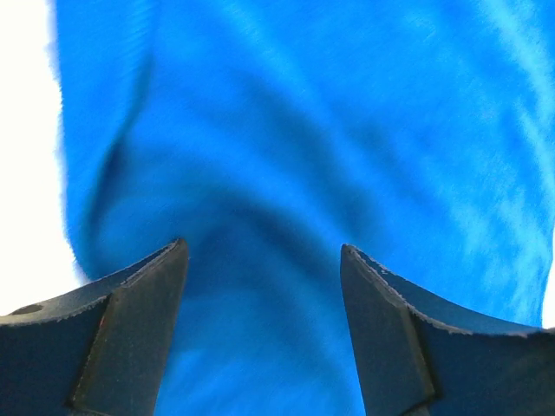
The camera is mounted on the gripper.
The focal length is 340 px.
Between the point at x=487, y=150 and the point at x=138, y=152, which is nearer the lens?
The point at x=138, y=152.

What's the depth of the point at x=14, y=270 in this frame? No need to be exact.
Around 0.15 m.

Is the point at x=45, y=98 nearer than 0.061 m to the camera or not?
Nope.

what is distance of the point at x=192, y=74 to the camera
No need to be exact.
Around 0.15 m.

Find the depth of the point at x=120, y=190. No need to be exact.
Around 0.15 m.

